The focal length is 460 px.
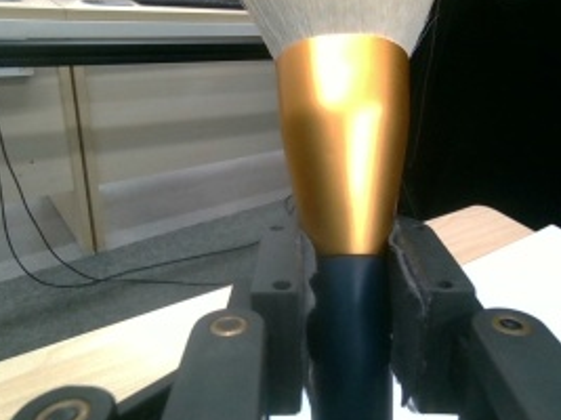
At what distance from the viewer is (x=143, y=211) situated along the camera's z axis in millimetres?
1639

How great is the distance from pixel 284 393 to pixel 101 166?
4.668ft

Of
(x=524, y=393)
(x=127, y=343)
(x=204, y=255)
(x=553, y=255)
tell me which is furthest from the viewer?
(x=204, y=255)

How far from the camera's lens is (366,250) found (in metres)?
0.093

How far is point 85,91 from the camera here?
4.147ft

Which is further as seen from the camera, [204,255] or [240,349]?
[204,255]

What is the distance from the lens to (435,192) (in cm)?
146.0

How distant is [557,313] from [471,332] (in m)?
0.435

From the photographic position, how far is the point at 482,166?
51.09 inches

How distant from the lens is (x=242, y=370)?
2.40 inches

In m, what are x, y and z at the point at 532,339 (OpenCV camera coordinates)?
(0.038, 0.019, 0.066)

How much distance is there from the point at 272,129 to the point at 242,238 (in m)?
0.419

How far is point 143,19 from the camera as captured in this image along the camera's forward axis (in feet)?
3.976

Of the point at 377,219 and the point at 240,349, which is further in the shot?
the point at 377,219

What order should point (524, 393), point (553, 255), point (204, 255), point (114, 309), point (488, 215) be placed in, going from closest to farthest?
point (524, 393) → point (553, 255) → point (488, 215) → point (114, 309) → point (204, 255)

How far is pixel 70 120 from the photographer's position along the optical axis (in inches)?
49.27

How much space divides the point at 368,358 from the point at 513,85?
127.6 centimetres

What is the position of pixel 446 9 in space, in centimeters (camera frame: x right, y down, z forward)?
(46.8, -56.4, 127.5)

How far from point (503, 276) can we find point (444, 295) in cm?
44.9

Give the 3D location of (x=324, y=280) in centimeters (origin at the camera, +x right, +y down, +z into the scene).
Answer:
(0.9, 1.5, 9.3)

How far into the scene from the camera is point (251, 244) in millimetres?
1665

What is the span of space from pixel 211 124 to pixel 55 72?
50.1cm

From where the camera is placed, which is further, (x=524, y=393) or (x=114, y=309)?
(x=114, y=309)
